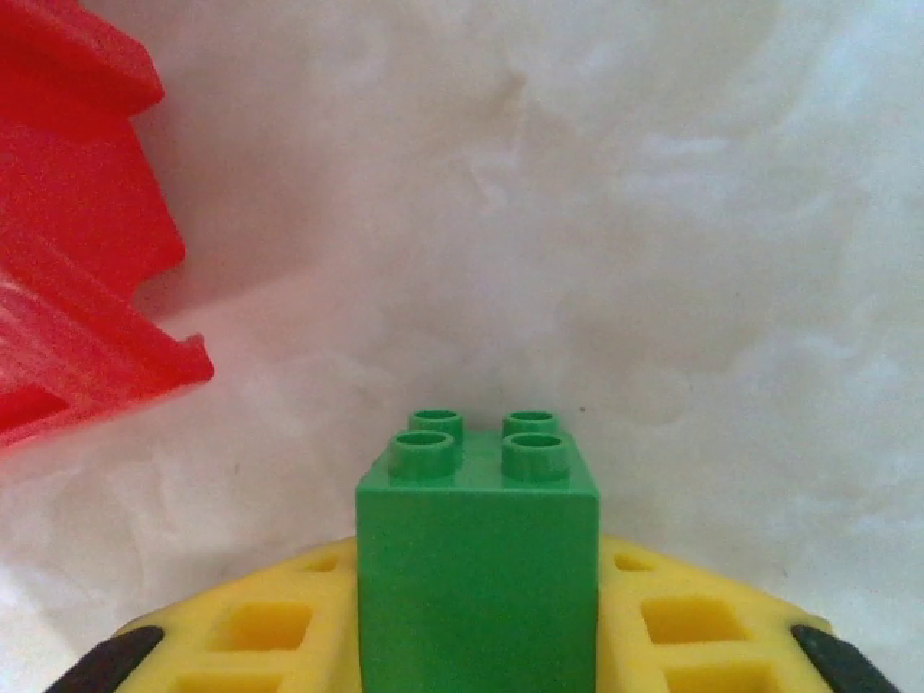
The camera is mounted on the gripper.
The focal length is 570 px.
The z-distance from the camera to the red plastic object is 8.2 centimetres.
